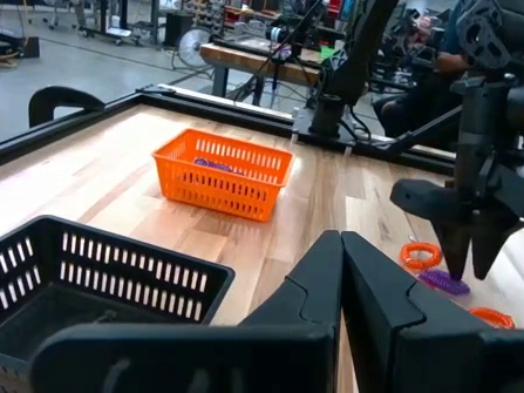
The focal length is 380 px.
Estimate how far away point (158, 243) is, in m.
0.37
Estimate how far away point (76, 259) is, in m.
0.29
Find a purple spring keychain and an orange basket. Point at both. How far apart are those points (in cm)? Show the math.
Purple spring keychain: pixel (434, 276), depth ≈ 41.2 cm
Orange basket: pixel (239, 192), depth ≈ 43.0 cm
Offset in the image plane ≈ 23.3 cm
Depth offset = 43.0 - 41.2 = 1.8 cm
Straight-line distance = √(offset in the image plane² + depth offset²) = √(23.3² + 1.8²) = 23.4 cm
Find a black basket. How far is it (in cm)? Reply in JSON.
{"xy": [62, 275], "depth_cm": 29.3}
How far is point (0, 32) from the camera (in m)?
3.52
